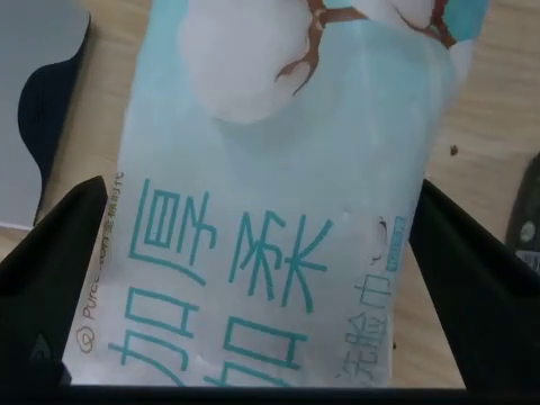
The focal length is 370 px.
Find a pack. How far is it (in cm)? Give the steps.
Pixel: (259, 336)
Edge pixels: (119, 151), (410, 224)
Size in the image = √((410 - 119)² + (224 - 151)²) = 300 px
Real size ≈ 8.5 cm
Distance = focal length · real size / size in the image = 370 · 8.5 / 300 = 10.5 cm
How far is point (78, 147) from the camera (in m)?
0.189
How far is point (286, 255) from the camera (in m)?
0.098
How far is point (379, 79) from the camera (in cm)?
9.7
